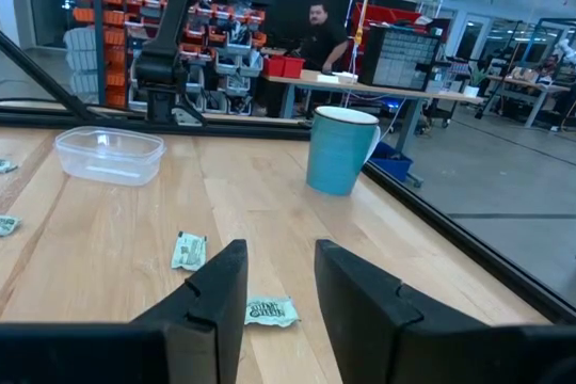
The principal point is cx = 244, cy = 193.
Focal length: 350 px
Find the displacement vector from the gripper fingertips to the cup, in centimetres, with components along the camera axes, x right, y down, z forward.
(12.9, -10.4, 37.7)
